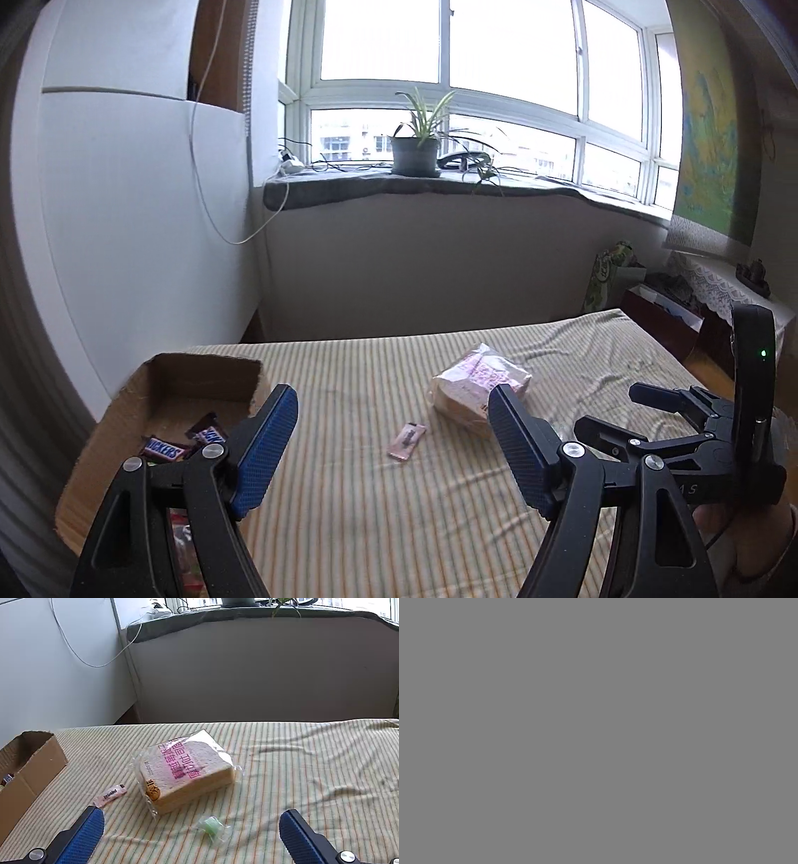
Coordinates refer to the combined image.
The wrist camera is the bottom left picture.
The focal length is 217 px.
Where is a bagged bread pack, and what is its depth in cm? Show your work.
Location: (185, 772)
Edge pixels: (139, 788), (223, 749)
Span in the image = √((223 − 139)² + (788 − 749)²) = 93 px
Physical span ≈ 11.2 cm
Depth = focal length × physical span ÷ span in the image = 217 × 11.2 ÷ 93 = 26.1 cm
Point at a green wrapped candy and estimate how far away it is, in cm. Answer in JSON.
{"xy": [211, 827], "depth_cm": 20.5}
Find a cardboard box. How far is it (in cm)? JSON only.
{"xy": [24, 779], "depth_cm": 26.5}
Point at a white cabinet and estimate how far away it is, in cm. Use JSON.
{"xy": [30, 660], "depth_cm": 40.3}
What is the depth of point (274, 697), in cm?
70.9
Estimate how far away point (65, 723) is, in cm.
54.6
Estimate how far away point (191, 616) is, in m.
0.628
